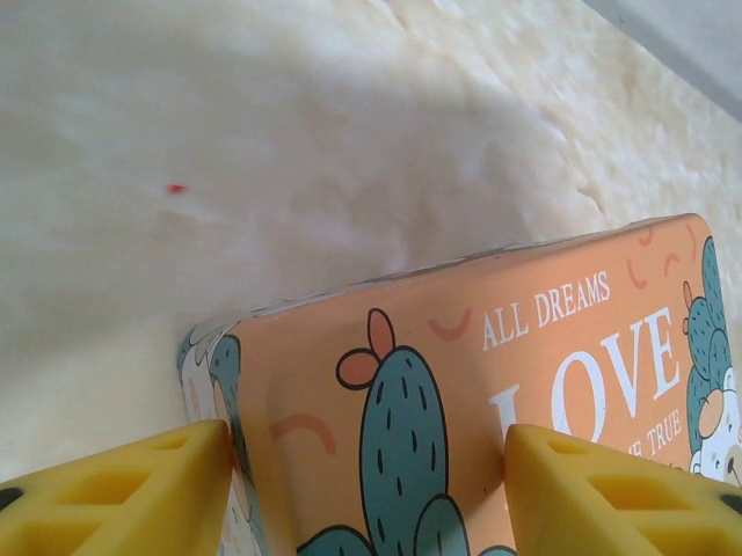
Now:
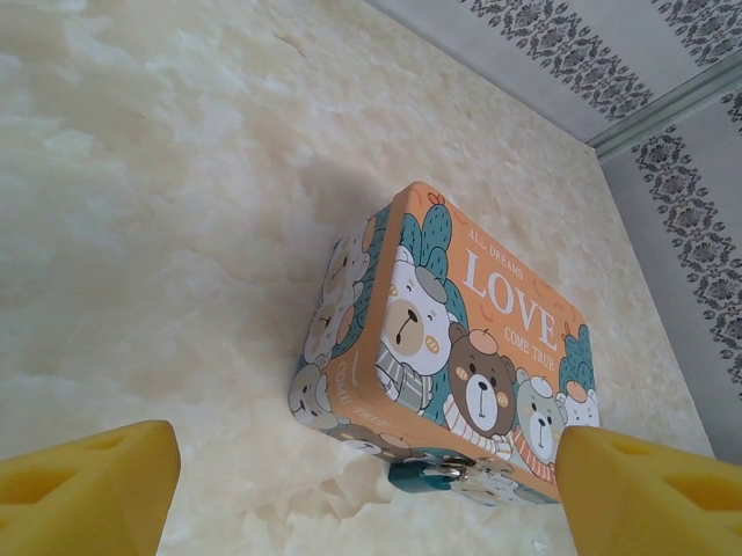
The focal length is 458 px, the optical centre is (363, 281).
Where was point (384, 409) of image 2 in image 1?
out of view
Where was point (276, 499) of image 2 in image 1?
out of view
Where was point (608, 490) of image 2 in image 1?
on the gripper
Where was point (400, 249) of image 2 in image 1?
out of view
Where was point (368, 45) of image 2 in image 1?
[661, 151]
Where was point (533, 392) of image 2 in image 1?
out of view
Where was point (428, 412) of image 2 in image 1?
out of view
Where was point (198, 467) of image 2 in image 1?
out of view
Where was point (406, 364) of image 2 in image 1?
out of view
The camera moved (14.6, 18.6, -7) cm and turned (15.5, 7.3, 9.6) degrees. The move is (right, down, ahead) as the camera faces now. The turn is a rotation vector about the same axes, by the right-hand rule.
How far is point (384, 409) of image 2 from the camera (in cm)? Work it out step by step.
In image 1: out of view, so can't triangulate
Estimated depth ~ 18.7 cm
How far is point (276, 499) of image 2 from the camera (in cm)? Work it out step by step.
In image 1: out of view, so can't triangulate
Estimated depth ~ 20.9 cm
